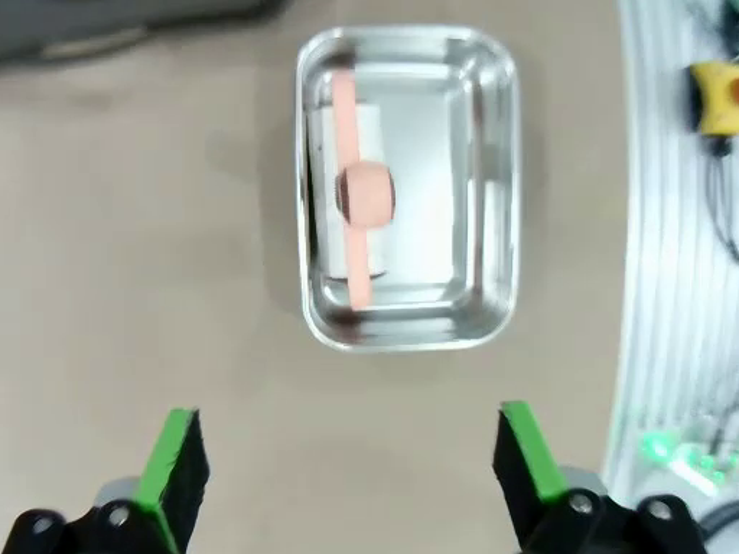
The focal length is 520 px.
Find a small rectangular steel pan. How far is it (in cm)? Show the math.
Position in the image: (409, 338)
Edge pixels: (408, 25), (408, 349)
Span in the image = 349 - 25 = 324 px
True span ~ 18.8 cm
Distance = focal length * true span / span in the image = 520 * 18.8 / 324 = 30.2 cm
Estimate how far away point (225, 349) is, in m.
0.36
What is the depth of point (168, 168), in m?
0.34
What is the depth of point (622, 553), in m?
0.09
